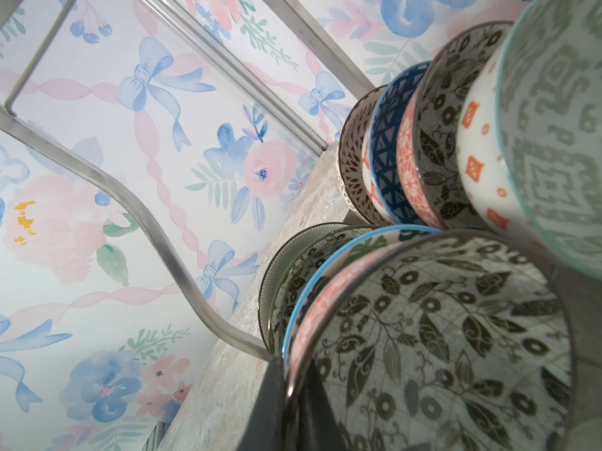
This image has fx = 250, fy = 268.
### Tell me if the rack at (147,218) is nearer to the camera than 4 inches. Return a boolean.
False

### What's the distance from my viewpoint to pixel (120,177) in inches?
19.5

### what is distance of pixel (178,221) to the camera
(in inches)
21.7

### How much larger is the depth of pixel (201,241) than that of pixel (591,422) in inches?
17.7

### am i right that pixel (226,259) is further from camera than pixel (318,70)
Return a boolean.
True

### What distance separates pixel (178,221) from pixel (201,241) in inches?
2.6

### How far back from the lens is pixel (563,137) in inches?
5.8

